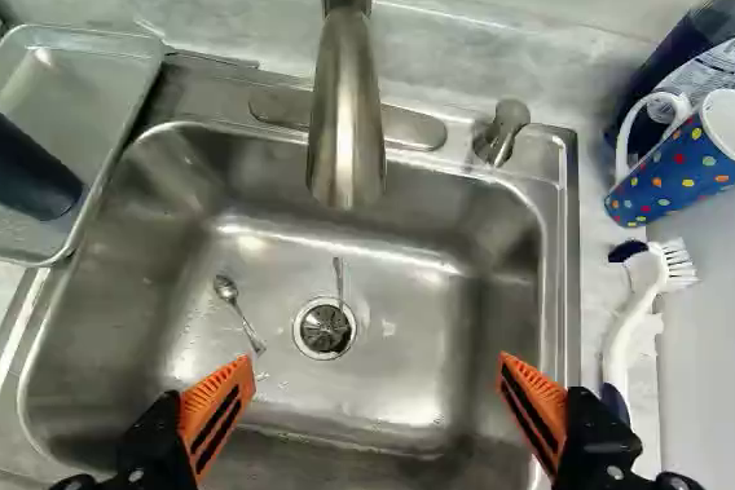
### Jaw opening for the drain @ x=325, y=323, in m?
0.110 m.

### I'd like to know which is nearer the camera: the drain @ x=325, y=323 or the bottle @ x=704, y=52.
The bottle.

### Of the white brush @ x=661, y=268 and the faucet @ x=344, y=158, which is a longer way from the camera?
The white brush.

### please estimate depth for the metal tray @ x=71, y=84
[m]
0.402 m.

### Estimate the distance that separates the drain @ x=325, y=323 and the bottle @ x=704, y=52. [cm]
55.8 cm.

